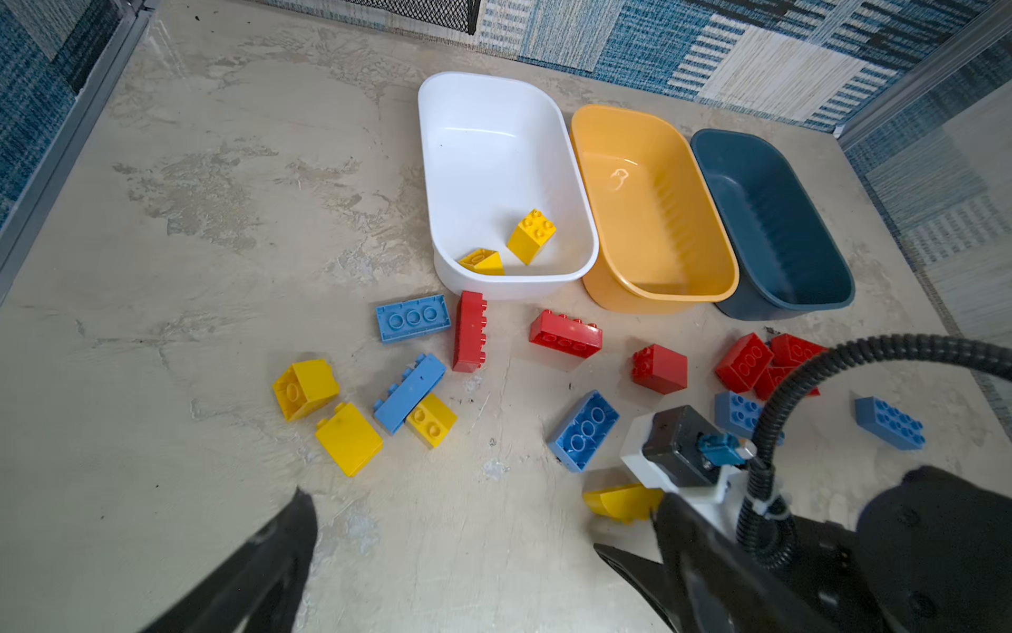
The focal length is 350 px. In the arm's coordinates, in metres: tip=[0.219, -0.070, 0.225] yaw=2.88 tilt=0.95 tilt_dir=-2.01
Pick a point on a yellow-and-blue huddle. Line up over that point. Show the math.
Yellow-and-blue huddle: at (383, 405)
Spot straight below the gripper: (424, 499)
Error right in the picture ≈ -0.039 m
Error up in the picture ≈ 0.060 m
Picture right, in the arm's axes = (cos(yaw), sin(yaw)) = (cos(2.88), sin(2.88)) = (-0.966, 0.259)
Picture up, in the arm's axes = (-sin(yaw), cos(yaw)) = (-0.259, -0.966)
Move = error right * picture right + error up * picture up = -0.039 * (-0.966, 0.259) + 0.060 * (-0.259, -0.966) = (0.022, -0.068) m
Goal = tip + move = (0.219, -0.070) + (0.022, -0.068) = (0.241, -0.138) m
Distance to move = sqrt(0.022^2 + (-0.068)^2) = 0.071 m
Lined up before the move (within 0.02 m)? 0.071 >= 0.02, so no
